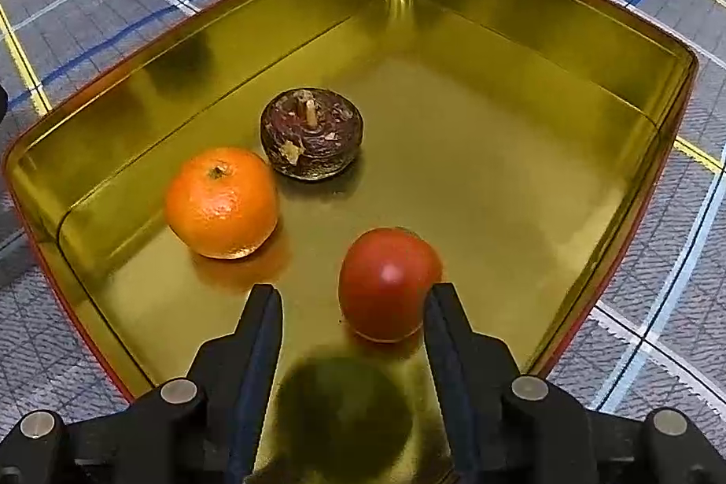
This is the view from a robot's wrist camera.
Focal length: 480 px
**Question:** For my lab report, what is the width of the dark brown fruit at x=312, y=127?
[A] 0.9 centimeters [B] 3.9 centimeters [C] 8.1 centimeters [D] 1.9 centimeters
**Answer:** B

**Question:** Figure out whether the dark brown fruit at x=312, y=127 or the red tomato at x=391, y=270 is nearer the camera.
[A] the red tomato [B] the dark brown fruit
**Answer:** A

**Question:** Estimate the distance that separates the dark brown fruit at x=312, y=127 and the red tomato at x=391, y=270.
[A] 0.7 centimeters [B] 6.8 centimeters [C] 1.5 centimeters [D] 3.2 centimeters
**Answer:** B

